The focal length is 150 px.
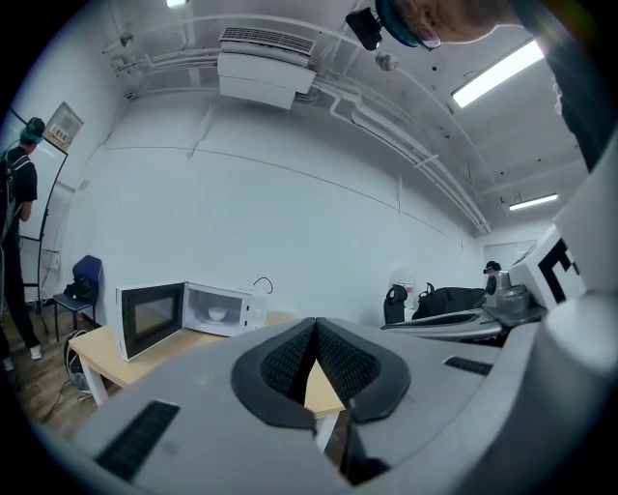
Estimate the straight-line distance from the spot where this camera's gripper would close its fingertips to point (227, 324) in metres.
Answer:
0.74

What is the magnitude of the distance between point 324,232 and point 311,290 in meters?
0.56

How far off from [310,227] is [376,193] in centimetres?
100.0

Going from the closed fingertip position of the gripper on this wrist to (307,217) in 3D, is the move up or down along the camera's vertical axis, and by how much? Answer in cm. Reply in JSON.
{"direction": "up", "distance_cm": 32.0}

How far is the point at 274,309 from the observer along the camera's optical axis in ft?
3.79

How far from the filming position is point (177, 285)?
1.554ft

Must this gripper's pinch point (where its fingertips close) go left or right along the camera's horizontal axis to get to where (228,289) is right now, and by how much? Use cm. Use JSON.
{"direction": "left", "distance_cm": 38.4}

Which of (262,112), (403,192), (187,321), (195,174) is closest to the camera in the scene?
(187,321)

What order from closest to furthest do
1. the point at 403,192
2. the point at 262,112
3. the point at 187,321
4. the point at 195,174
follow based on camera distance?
the point at 187,321 < the point at 195,174 < the point at 262,112 < the point at 403,192

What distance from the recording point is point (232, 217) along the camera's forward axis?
44.59 inches

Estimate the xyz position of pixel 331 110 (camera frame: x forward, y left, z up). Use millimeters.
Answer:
(1173, -218, 1382)

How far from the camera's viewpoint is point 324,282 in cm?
133.0

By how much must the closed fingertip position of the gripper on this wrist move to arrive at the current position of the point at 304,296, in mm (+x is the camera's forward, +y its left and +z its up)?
(1143, 59, -401)

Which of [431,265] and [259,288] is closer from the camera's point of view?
[259,288]

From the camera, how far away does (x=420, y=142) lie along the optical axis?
1320 millimetres

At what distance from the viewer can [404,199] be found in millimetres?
1846

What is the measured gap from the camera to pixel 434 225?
2055 mm

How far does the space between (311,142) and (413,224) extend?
5.884 feet

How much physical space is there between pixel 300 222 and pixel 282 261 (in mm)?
390

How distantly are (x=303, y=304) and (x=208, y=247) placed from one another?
0.94m

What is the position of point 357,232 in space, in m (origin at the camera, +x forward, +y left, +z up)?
(1.519, -0.508, 0.137)

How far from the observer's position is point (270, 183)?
50.31 inches

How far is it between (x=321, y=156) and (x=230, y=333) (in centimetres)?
176.3

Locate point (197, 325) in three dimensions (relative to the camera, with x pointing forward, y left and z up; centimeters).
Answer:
(52.8, 52.5, -37.3)

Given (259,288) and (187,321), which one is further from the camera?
(259,288)

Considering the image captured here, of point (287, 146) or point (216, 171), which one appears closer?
point (216, 171)

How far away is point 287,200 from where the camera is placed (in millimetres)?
1310
